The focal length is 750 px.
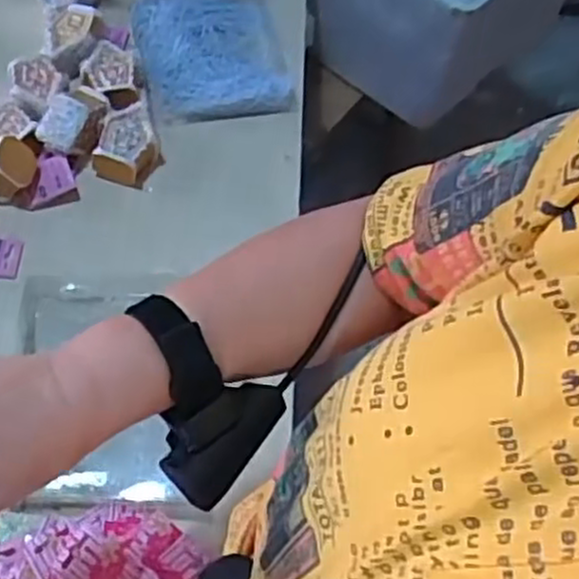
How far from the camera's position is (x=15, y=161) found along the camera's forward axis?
73.8cm

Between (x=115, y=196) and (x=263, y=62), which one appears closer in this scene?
(x=115, y=196)

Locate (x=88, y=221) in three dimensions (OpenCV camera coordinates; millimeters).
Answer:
(-219, -74, 795)

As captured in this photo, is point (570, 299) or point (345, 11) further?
point (345, 11)

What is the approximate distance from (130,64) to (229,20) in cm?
17.6

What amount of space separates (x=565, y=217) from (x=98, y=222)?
594 millimetres

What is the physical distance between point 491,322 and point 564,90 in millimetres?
1940

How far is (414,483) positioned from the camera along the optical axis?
29.2 cm

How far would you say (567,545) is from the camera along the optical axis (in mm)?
237

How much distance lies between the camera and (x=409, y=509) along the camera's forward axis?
0.291 m

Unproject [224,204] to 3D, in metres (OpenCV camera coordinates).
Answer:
(-0.075, -0.097, 0.850)

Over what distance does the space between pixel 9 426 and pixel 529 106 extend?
1.904m

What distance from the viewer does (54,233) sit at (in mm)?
783

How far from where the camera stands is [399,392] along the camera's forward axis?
1.013 ft

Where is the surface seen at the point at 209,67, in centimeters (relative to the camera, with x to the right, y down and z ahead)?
(-9.7, -26.9, 89.0)

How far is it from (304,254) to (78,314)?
37.6 cm

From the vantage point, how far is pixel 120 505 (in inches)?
24.91

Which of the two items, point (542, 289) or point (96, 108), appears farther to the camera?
point (96, 108)

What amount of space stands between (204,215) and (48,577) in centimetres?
41.4

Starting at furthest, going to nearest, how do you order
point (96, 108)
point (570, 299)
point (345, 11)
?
1. point (345, 11)
2. point (96, 108)
3. point (570, 299)

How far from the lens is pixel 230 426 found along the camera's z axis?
397 mm

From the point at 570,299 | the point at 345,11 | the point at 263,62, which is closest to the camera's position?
the point at 570,299

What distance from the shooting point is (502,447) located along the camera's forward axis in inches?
10.55
